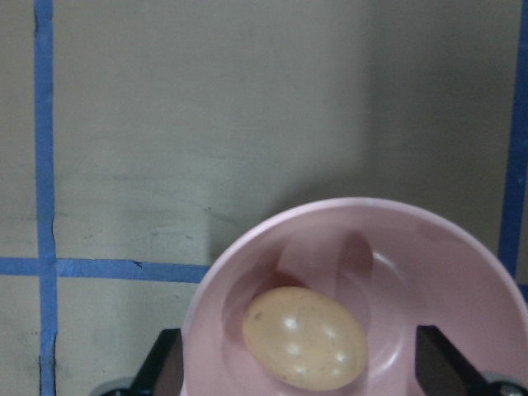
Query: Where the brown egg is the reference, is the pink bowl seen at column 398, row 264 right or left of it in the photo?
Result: right
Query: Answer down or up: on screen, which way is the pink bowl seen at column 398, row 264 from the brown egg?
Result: up
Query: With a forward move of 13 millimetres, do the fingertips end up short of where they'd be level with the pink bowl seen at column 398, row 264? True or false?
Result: true
